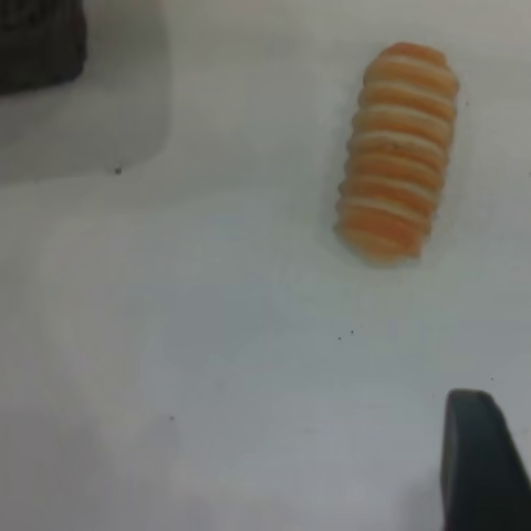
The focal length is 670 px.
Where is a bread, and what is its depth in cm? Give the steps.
Location: (396, 149)
Edge pixels: (375, 261), (420, 46)
Span in pixels = √((420 - 375)² + (261 - 46)²) = 220 px
True span ≈ 14.5 cm
Depth = focal length · true span / span in pixels = 670 · 14.5 / 220 = 44.2 cm
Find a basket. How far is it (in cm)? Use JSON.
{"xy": [18, 50], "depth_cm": 45.4}
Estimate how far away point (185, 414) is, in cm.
41.0
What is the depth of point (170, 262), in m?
0.44
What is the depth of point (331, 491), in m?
0.39
